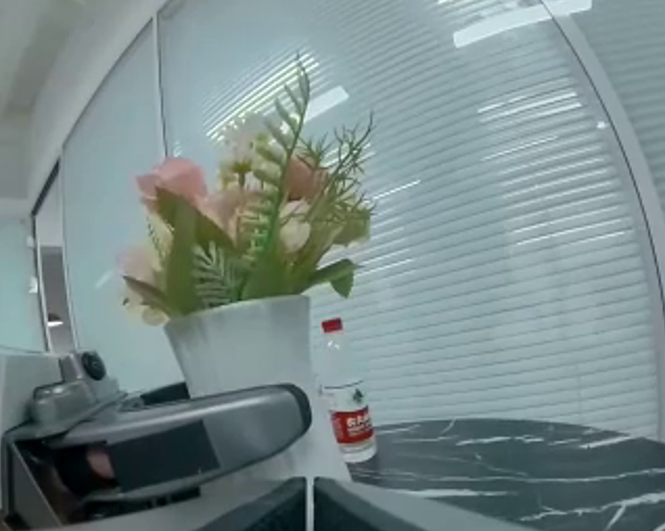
**Question:** How much more remote from the camera is the spot at (461,105) than the spot at (446,437)?
Options: 5.2 inches | 2.6 inches
**Answer:** 5.2 inches

**Question:** Estimate how far from the lens the spot at (599,281) is.
Options: 31.1 inches | 18.4 inches
**Answer:** 18.4 inches

**Question:** From where the camera is, is the spot at (57,465) the more distant one compared to the spot at (136,67)?
Options: Yes | No
**Answer:** No

**Question:** Depth order question: does the spot at (511,519) come after the spot at (415,314) going away from the camera?
Options: No | Yes
**Answer:** No

**Question:** Judging from the image, how far is the spot at (57,465) from the spot at (511,519)?
Options: 21.3 inches | 14.7 inches
**Answer:** 14.7 inches

